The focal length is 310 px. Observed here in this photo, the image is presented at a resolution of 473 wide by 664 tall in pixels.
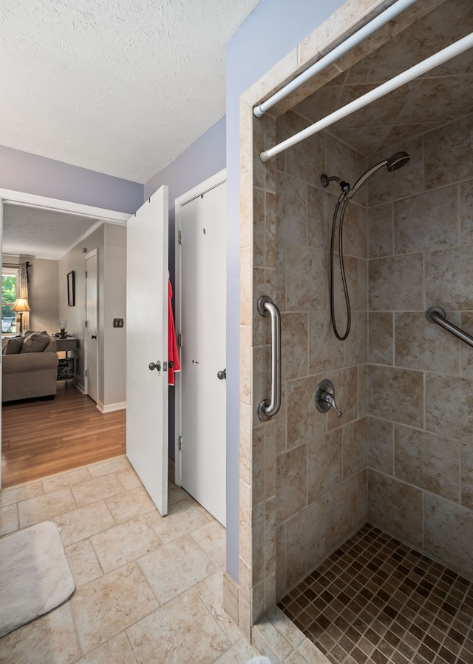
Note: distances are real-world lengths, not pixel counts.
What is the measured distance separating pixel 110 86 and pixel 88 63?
0.51 ft

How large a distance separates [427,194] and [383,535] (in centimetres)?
184

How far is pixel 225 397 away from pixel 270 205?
1.11 metres

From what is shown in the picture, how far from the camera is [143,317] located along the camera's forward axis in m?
2.22

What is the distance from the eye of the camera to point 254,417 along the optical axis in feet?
3.78

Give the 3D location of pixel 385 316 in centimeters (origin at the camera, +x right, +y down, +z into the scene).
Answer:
(83, -9, 175)

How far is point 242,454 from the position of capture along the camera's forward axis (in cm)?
119

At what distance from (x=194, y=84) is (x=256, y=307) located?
1.29 meters

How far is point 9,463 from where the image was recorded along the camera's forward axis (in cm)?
262

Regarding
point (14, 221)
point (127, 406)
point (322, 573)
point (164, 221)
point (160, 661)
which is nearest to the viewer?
point (160, 661)

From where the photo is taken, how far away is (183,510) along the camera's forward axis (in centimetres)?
204

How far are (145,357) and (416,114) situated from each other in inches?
79.4

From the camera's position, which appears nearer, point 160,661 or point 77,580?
point 160,661

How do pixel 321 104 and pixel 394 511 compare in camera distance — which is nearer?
pixel 321 104

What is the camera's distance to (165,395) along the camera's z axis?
196 cm

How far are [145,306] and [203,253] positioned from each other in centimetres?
57

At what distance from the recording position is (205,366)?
6.61 feet

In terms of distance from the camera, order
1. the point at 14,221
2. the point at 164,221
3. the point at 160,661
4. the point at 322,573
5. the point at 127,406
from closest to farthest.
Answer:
the point at 160,661 < the point at 322,573 < the point at 164,221 < the point at 127,406 < the point at 14,221

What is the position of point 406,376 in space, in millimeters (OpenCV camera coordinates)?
(912, 237, 1674)

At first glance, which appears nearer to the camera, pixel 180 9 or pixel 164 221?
pixel 180 9

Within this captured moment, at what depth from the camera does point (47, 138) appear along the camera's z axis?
208cm

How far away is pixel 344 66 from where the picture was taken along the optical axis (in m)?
0.93

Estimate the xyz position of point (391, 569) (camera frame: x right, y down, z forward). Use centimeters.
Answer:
(75, 115, 151)
